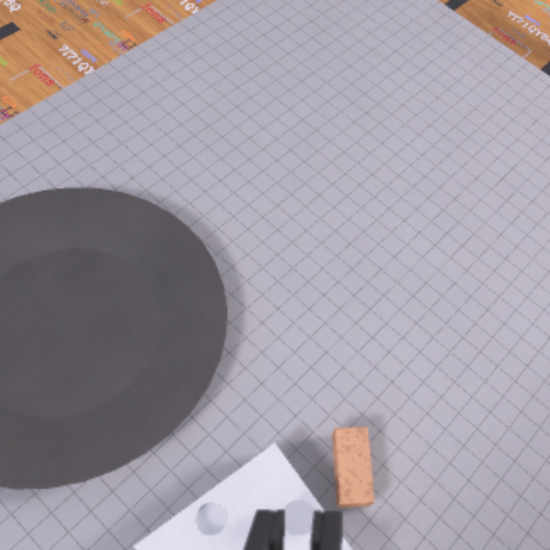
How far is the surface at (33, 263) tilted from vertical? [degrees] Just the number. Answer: 88
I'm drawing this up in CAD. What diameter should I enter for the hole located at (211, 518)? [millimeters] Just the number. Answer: 22
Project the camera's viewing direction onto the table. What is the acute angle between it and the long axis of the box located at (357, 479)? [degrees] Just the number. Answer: 4
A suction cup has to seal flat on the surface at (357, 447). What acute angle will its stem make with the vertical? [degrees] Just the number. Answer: 0
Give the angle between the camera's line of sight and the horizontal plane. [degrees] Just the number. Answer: 61
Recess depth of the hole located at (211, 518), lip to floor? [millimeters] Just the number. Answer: 9
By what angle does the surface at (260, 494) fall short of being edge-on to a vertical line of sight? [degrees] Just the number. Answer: 90
